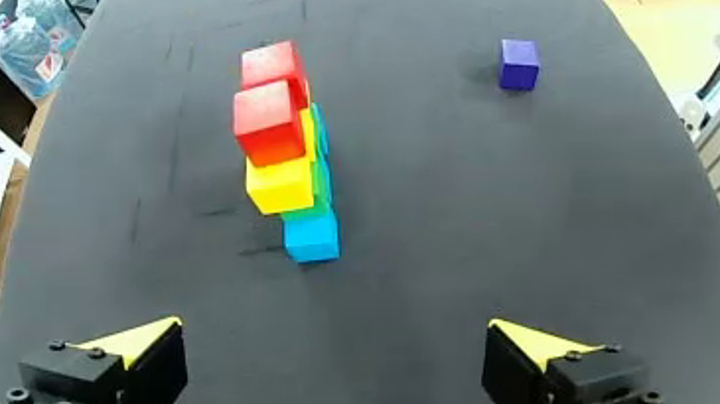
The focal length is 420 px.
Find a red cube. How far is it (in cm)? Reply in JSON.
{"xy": [267, 131], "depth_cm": 20.1}
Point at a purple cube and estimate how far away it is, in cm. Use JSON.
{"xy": [521, 66], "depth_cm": 30.4}
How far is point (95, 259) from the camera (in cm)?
31.7
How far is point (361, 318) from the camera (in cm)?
25.9
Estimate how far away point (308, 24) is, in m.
0.416
